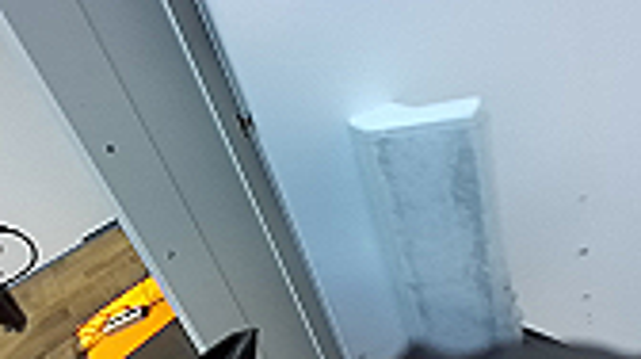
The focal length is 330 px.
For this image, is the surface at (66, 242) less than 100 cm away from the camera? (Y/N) N.
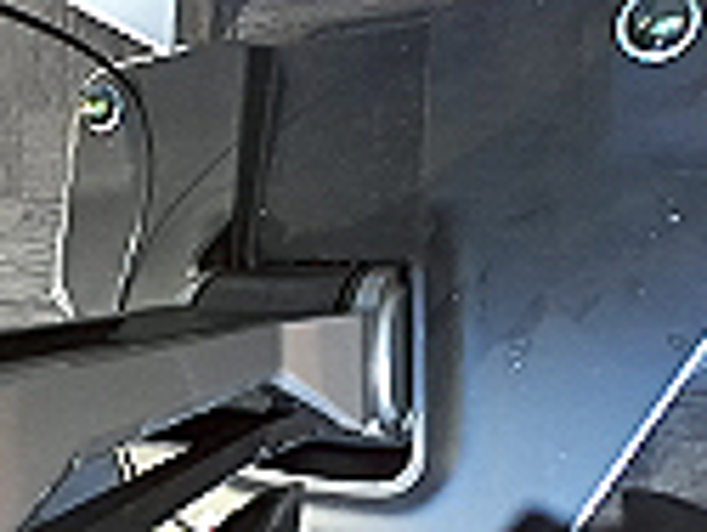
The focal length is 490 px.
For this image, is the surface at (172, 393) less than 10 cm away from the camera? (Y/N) N.
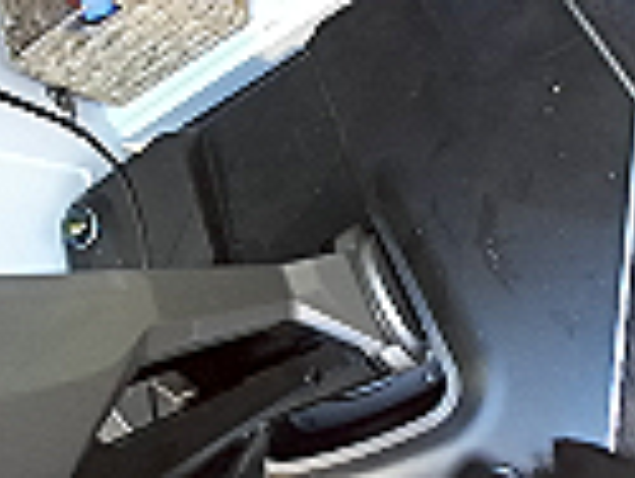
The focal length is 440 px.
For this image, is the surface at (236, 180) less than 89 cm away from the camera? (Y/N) Y.
